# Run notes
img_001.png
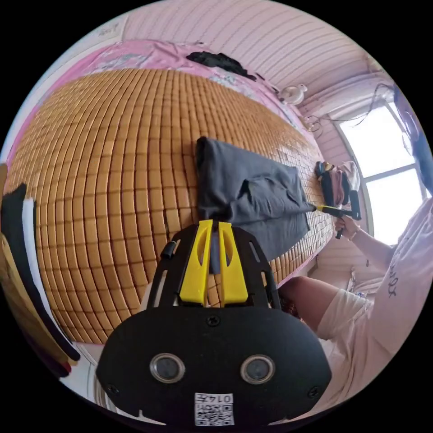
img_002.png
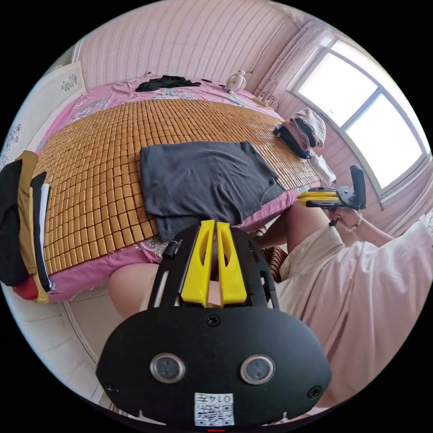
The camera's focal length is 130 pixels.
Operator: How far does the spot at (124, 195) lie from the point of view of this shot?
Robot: 302 mm.
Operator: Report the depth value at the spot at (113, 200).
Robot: 287 mm.
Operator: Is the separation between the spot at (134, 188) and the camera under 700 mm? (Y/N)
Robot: Y.
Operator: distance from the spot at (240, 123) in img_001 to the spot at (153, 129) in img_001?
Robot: 345 mm.
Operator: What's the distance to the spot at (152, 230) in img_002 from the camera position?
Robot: 302 mm.
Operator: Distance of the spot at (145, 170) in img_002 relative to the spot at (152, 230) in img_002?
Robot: 199 mm.
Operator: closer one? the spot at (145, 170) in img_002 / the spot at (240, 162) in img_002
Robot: The spot at (145, 170) in img_002.
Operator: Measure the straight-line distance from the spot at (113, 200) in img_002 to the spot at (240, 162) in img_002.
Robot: 497 mm.
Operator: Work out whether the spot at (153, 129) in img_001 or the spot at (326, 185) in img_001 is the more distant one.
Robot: The spot at (326, 185) in img_001.
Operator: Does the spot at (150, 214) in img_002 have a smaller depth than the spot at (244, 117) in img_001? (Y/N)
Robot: Y.
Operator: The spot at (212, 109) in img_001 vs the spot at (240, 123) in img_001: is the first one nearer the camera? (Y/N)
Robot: Y.
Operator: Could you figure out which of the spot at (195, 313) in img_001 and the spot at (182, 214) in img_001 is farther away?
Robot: The spot at (182, 214) in img_001.
